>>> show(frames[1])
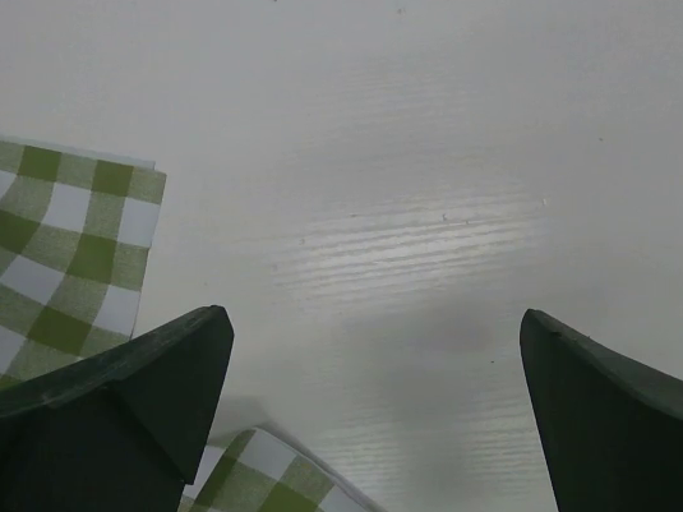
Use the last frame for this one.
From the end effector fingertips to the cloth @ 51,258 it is 21.9 cm.
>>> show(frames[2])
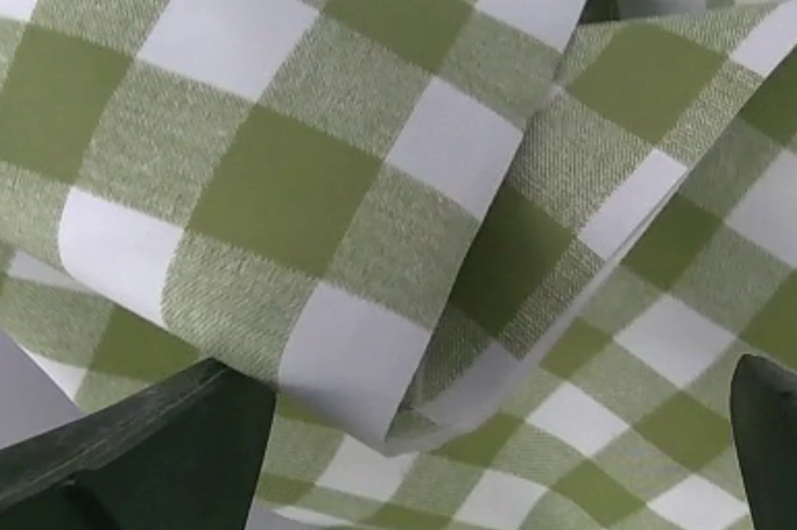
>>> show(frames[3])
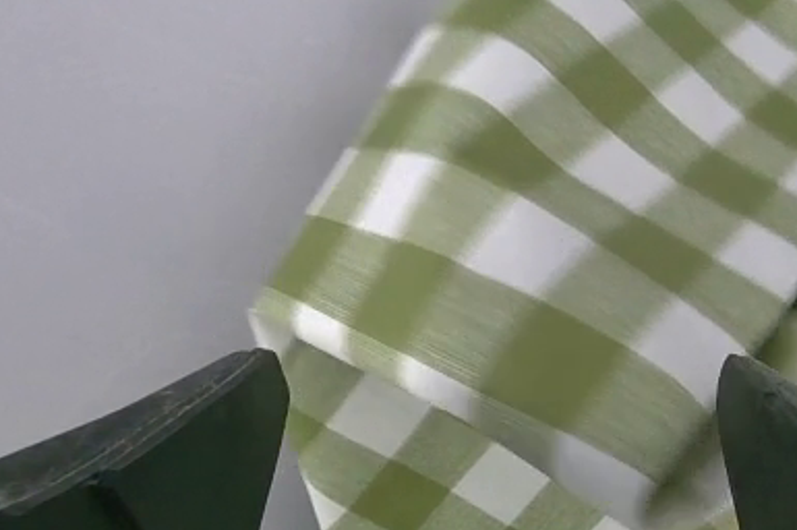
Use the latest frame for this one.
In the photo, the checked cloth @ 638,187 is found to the right of the gripper.
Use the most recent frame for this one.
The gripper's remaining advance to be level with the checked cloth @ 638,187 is 10.4 cm.
